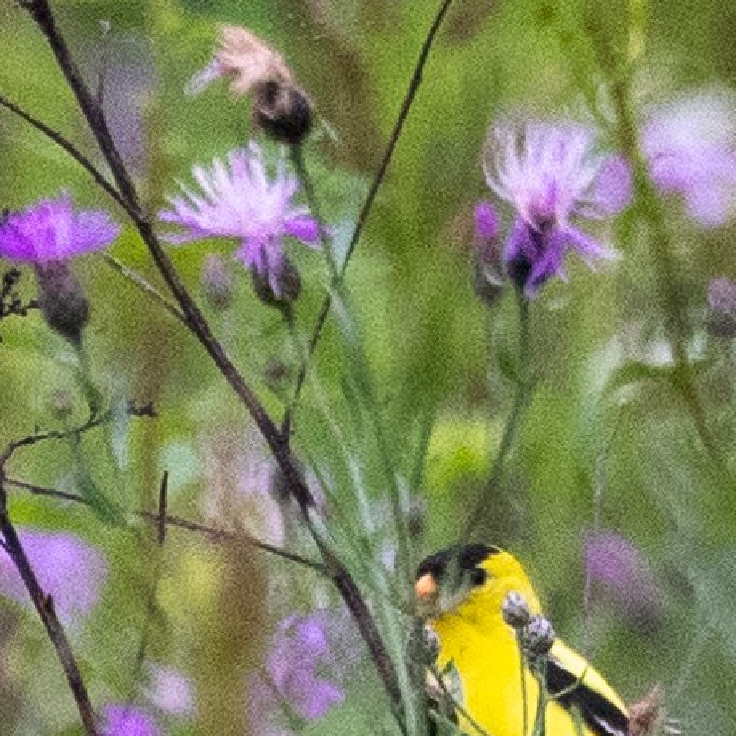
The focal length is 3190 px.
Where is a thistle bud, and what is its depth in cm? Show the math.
Location: (488, 255)
Endpoints: (485, 202), (489, 303)
Size in pixels = √((489 - 485)² + (303 - 202)²) = 101 px
True size ≈ 2.0 cm
Depth = focal length × true size / size in pixels = 3190 × 2.0 / 101 = 63.2 cm
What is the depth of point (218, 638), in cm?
30.0
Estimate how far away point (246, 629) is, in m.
0.30
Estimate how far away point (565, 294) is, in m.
0.62
